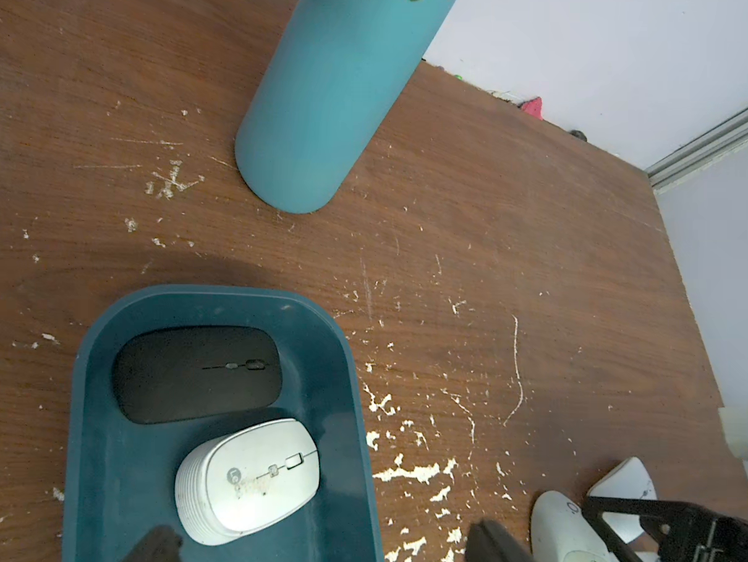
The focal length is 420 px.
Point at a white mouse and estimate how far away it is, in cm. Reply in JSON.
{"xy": [247, 477], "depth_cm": 25.4}
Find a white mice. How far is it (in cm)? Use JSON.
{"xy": [627, 482], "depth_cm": 42.7}
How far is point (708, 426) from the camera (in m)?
0.573
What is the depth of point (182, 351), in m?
0.267
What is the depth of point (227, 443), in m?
0.255
